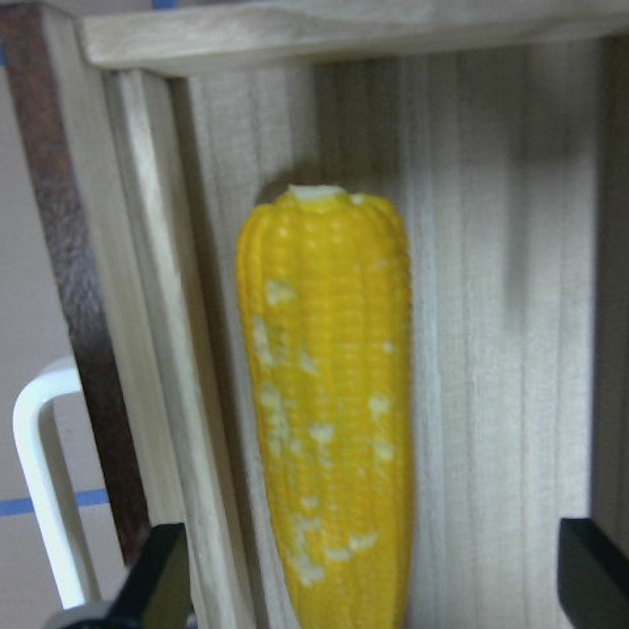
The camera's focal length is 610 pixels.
Which is nearer the gripper: the white curved handle, or the corn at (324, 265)?
The corn.
